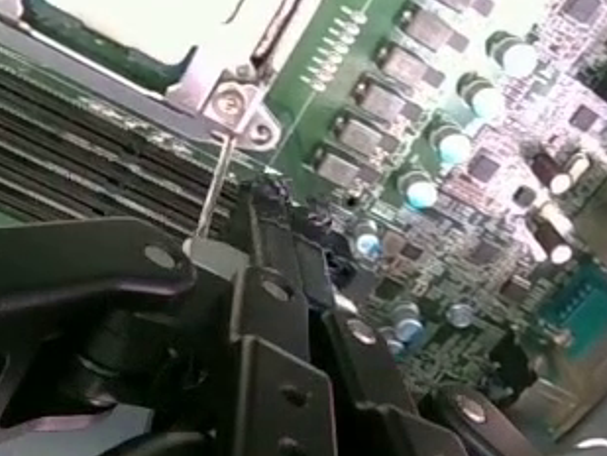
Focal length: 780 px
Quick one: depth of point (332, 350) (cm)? It's roughly 11.7 cm from the lens.
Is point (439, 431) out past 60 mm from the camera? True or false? true
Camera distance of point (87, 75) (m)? 0.197 m or so.
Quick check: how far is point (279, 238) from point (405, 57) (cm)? I get 7.7 cm.
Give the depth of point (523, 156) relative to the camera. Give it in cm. It's 22.1 cm away.
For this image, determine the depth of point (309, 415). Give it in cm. About 8.9 cm.
